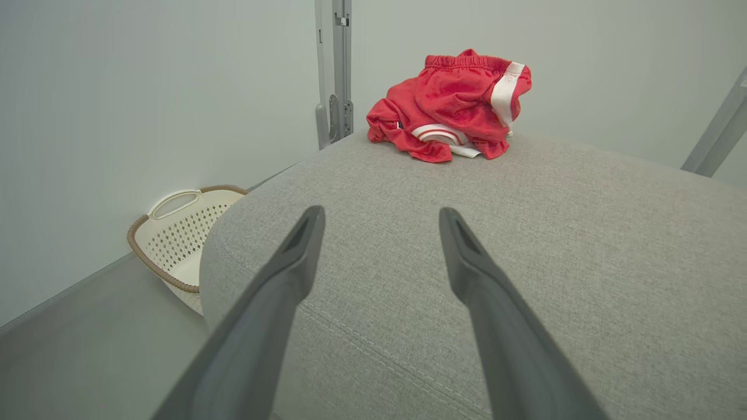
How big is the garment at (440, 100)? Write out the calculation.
Actual size ≈ 18.2 cm
Opposite edges: (396, 84), (509, 126)
Apparent size = √((509 − 396)² + (126 − 84)²) = 121 px
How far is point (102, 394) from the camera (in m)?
0.416
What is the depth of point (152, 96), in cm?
54.2
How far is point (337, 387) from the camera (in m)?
0.227
